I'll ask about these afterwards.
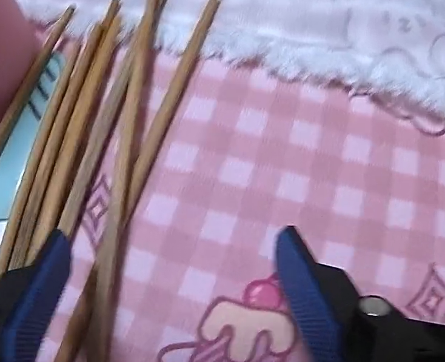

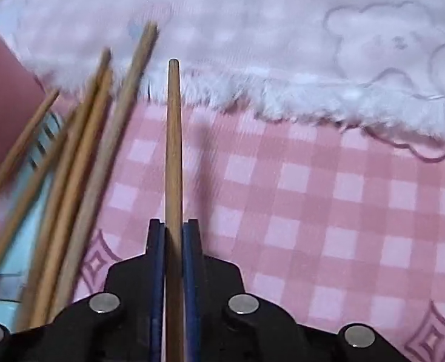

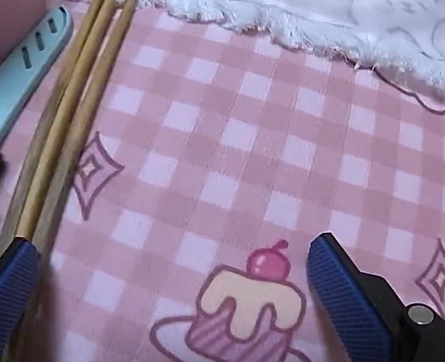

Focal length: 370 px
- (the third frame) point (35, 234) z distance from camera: 12 centimeters
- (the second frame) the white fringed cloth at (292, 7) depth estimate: 19 centimeters
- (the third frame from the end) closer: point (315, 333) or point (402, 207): point (315, 333)
